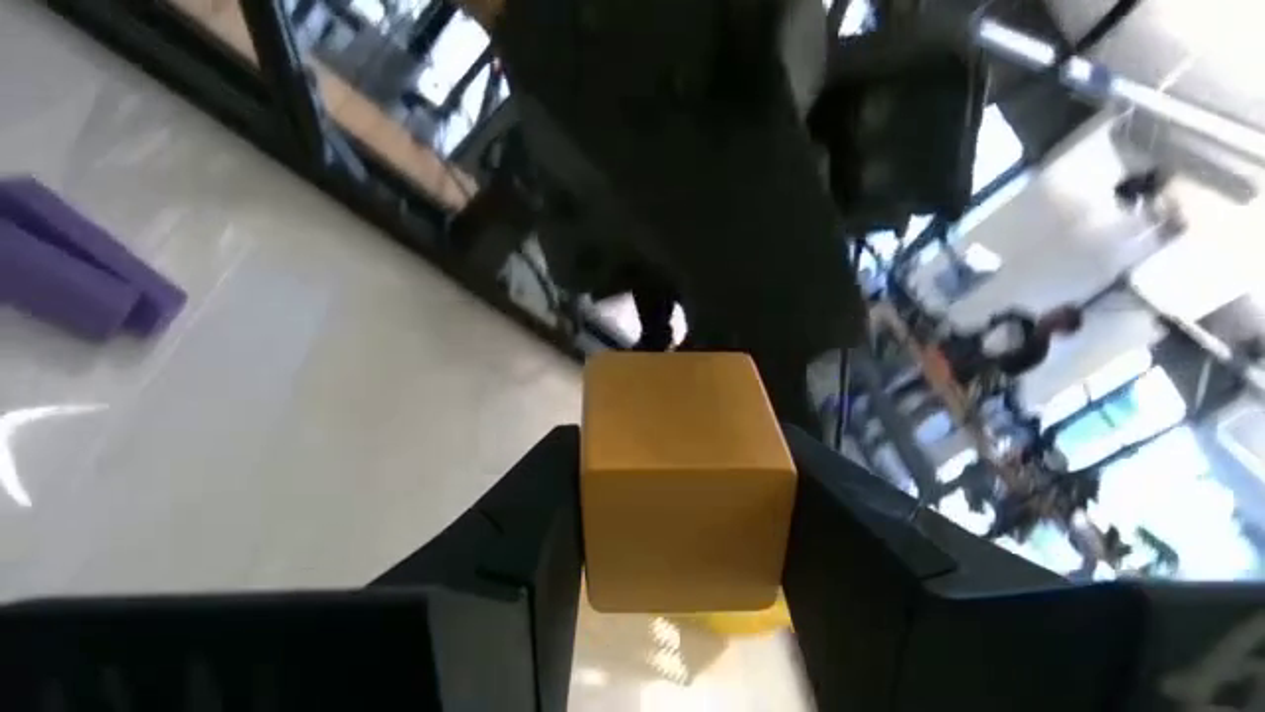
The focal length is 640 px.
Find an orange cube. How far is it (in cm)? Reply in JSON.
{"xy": [678, 475], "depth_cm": 8.1}
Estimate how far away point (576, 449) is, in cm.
9.5
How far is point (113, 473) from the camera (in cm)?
23.6
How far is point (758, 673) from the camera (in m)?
0.461
